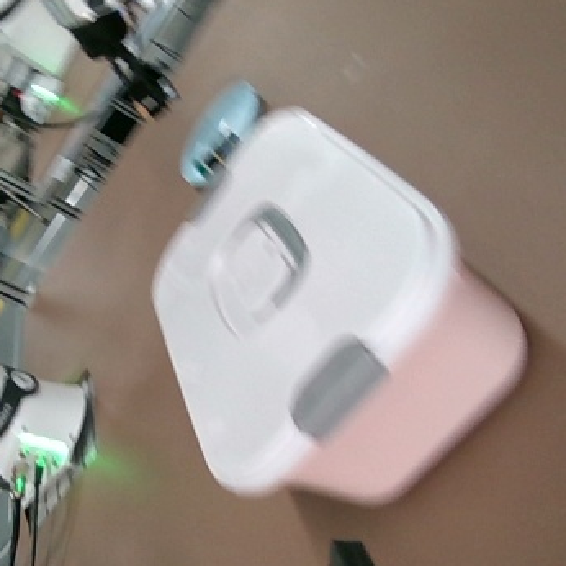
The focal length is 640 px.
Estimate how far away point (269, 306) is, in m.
0.473
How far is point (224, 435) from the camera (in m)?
0.456
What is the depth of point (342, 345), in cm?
39.2
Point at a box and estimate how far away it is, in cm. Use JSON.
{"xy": [319, 305], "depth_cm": 42.6}
